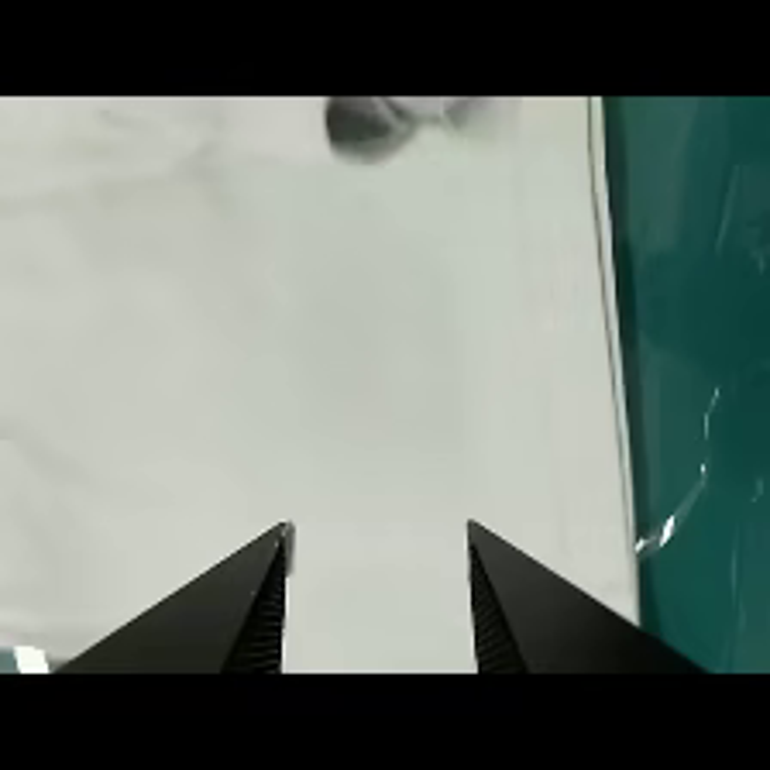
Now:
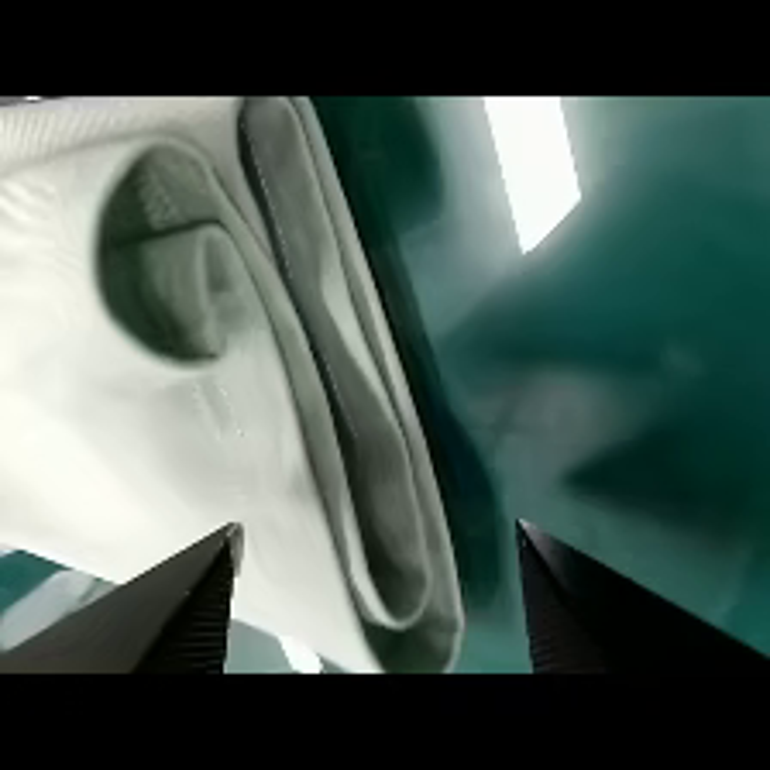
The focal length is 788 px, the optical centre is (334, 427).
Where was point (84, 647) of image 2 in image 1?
on the gripper
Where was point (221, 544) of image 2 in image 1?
on the gripper
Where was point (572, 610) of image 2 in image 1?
on the gripper
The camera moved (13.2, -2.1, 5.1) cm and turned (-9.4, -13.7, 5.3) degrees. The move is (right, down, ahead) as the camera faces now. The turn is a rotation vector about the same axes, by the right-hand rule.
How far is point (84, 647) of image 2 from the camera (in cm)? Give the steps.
Same point in image 1: it moves with the camera, so can't triangulate
Depth ~ 10.8 cm
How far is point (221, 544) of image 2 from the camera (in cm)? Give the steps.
Same point in image 1: it moves with the camera, so can't triangulate
Depth ~ 15.3 cm
